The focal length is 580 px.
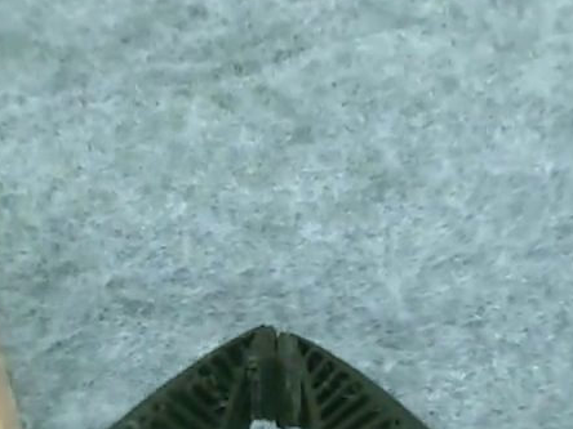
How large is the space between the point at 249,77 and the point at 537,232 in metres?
0.084

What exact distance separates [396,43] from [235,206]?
0.059 meters

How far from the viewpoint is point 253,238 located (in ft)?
0.495

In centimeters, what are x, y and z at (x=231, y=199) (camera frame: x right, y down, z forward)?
(-1.4, -0.4, 15.2)

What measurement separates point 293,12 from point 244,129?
33mm

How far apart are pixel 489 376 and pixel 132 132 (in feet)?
0.368

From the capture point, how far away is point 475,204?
147mm

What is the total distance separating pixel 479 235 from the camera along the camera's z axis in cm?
14.7

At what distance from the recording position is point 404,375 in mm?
148

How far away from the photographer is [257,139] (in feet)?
0.499

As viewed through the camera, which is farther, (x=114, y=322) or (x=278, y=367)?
(x=114, y=322)

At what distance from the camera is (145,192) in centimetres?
15.3

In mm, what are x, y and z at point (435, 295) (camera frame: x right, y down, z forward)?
(38, 21, 147)

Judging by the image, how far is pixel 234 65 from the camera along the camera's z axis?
0.153 metres

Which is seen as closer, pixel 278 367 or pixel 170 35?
pixel 278 367

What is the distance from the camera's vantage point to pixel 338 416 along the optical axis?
0.097 metres

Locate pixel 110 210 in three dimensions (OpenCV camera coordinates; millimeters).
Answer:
(-45, -1, 153)

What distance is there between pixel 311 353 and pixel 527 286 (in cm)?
6.5

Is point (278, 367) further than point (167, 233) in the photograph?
No

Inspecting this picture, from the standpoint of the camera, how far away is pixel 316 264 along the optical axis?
0.150 m

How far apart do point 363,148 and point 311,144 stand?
0.013 meters
